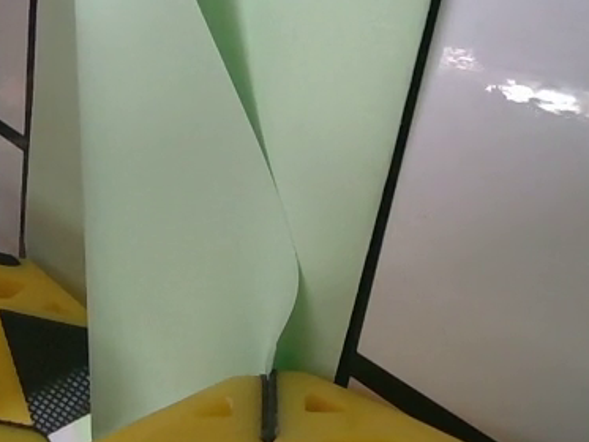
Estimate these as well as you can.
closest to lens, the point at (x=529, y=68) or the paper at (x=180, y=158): The point at (x=529, y=68).
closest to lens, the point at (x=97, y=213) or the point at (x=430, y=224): The point at (x=430, y=224).
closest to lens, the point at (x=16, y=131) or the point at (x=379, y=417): The point at (x=379, y=417).
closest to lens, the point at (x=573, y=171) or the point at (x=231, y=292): The point at (x=573, y=171).
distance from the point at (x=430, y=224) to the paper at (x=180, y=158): 42 mm.
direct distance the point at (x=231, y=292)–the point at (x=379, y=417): 32 mm.
